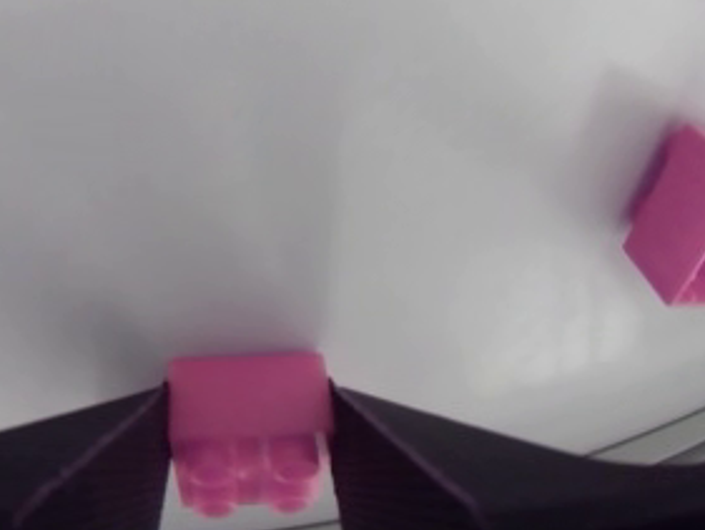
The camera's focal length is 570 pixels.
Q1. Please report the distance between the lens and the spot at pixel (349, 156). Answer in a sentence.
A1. The spot at pixel (349, 156) has a depth from the camera of 9.0cm.

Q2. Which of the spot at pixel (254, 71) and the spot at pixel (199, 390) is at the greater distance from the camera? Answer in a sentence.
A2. Of the spot at pixel (254, 71) and the spot at pixel (199, 390), the one sitting further away is the spot at pixel (199, 390).

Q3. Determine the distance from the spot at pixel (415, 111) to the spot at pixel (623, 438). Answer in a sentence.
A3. The real-world distance between the spot at pixel (415, 111) and the spot at pixel (623, 438) is approximately 17.7cm.

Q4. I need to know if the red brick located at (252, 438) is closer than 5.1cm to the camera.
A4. no

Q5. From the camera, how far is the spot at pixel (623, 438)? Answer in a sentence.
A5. The z-distance from the camera to the spot at pixel (623, 438) is 20.1cm.

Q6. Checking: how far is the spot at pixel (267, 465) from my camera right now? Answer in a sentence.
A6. Measured from the camera, the spot at pixel (267, 465) is 10.2cm away.

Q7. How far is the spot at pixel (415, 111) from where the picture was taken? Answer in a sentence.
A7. The z-distance from the camera to the spot at pixel (415, 111) is 8.8cm.

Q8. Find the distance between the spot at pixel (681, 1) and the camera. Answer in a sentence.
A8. From the lens, the spot at pixel (681, 1) is about 8.5cm away.

